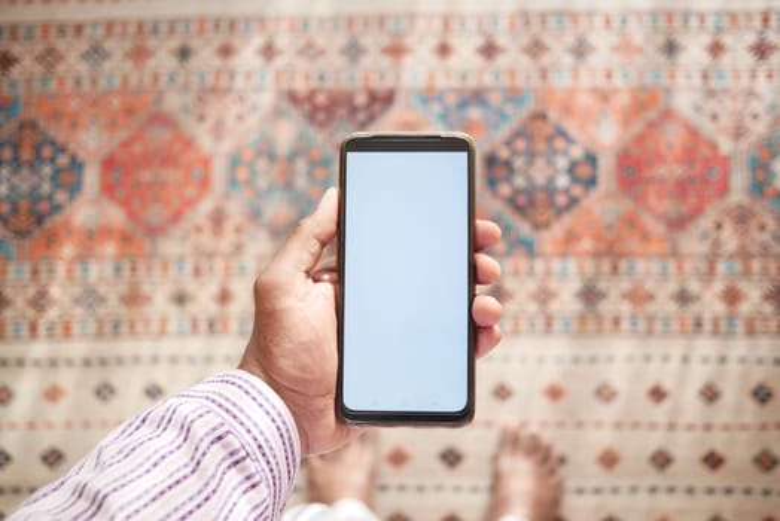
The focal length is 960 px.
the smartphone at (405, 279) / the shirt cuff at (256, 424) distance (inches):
4.9
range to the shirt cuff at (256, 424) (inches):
19.9
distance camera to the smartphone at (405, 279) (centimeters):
56.3
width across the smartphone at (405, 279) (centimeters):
7.7
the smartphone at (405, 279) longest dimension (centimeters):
16.8
